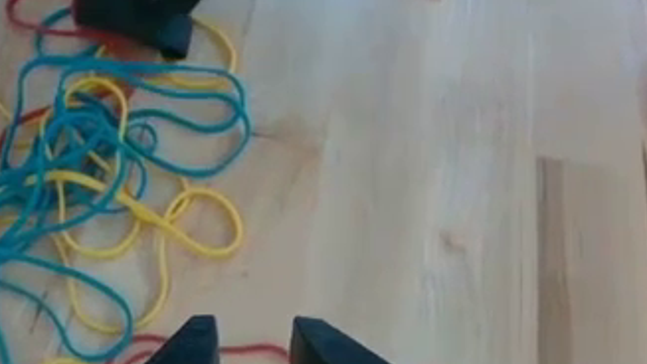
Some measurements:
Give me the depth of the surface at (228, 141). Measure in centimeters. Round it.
28 cm
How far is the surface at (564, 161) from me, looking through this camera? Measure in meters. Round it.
0.29 m
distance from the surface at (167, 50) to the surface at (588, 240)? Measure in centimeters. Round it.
19 cm
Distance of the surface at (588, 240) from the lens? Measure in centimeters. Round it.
28 cm
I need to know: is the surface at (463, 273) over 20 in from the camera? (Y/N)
N
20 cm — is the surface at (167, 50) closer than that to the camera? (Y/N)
N
